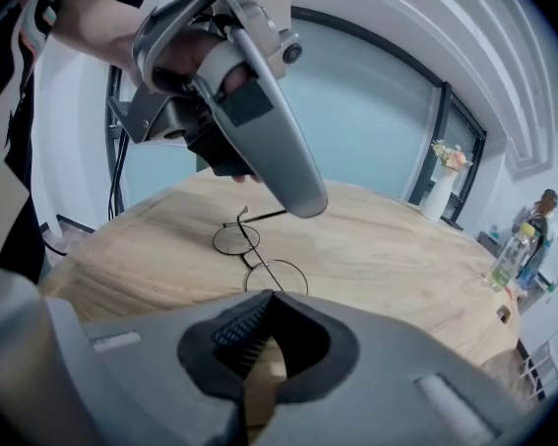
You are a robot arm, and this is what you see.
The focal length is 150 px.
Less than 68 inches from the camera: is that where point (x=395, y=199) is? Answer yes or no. Yes
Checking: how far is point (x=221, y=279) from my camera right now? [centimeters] 11.5 centimeters
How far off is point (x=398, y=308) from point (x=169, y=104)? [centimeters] 25.4 centimeters
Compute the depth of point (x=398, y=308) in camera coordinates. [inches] 4.5 inches
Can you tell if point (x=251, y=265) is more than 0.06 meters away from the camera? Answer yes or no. Yes
